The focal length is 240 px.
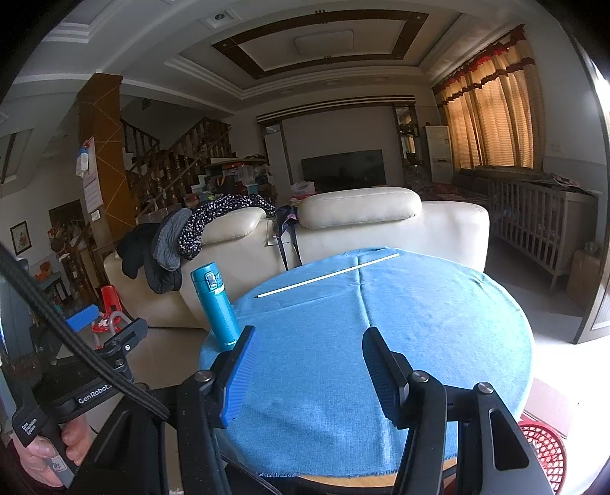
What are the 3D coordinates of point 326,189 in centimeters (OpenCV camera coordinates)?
(36.1, -158.2, 449.0)

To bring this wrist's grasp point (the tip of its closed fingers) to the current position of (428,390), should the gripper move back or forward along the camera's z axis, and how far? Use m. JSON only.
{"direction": "back", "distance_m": 0.062}

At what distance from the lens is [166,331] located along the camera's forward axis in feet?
5.54

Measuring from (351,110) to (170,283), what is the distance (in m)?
4.54

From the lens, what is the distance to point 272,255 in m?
1.05

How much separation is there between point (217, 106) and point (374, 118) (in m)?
3.06

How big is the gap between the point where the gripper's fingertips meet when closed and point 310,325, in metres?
0.46

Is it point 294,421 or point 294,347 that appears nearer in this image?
point 294,421

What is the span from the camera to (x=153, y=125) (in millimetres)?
3353

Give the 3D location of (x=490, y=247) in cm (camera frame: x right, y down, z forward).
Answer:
(207.7, -24.2, 207.9)

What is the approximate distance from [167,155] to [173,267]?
2435mm

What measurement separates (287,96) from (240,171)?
2.17 metres

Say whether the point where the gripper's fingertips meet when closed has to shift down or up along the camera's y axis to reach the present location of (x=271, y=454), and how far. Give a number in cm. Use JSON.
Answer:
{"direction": "down", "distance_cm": 24.9}

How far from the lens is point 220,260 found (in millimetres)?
1092

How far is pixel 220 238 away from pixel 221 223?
0.237 feet

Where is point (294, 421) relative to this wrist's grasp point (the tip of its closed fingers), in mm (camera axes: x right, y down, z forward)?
(-24, 219, 201)

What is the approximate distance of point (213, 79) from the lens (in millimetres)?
2456

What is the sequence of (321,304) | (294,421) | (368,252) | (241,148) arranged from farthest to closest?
(241,148)
(368,252)
(321,304)
(294,421)

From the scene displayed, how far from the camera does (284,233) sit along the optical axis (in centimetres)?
100.6

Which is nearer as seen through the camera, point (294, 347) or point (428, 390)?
point (428, 390)

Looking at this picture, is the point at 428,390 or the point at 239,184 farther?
the point at 239,184

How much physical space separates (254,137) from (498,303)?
496.2cm

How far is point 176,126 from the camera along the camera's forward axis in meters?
3.46

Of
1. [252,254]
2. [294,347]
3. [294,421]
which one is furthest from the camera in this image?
[252,254]

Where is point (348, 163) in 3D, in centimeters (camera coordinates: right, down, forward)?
(78.1, -205.5, 423.0)

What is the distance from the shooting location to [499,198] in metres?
1.77

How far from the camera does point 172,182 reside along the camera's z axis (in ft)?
8.52
